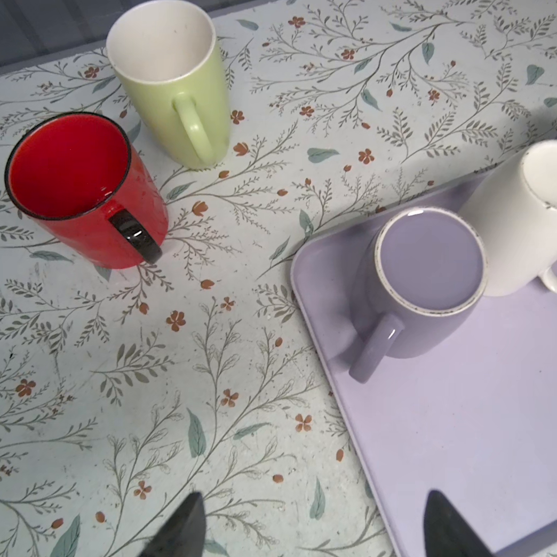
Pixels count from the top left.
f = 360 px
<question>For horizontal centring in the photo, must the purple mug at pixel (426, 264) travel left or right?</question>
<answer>Left.</answer>
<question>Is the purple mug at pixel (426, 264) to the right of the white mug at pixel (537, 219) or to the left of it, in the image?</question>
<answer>Left.</answer>
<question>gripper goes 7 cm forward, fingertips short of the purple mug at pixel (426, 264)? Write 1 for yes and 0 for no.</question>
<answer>1</answer>
